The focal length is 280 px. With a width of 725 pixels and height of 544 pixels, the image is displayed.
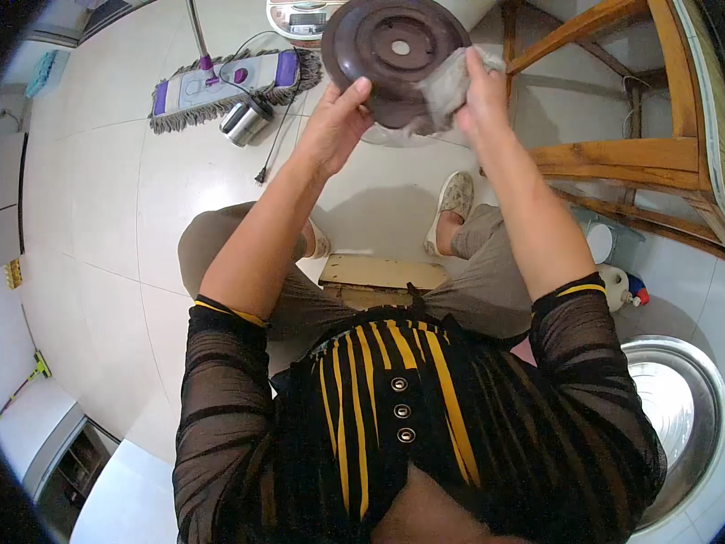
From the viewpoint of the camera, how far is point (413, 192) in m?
0.71

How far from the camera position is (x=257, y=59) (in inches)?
22.09

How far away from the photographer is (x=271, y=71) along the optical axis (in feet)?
1.89

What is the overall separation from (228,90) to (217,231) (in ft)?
1.77

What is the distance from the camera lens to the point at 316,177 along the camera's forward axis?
28.5cm

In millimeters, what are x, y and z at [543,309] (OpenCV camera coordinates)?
(211, 46, 274)

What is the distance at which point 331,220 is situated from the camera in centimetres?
76.0

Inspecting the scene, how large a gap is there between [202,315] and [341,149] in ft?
0.79

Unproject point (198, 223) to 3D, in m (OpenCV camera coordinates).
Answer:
(-0.232, -0.066, 0.336)

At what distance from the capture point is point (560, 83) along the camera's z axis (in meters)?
0.55

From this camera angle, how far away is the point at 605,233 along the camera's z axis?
23.90 inches

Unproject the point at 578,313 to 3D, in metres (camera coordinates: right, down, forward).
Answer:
(0.211, 0.043, 0.211)

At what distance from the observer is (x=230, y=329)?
0.27 m

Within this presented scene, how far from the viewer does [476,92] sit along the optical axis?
24.0cm
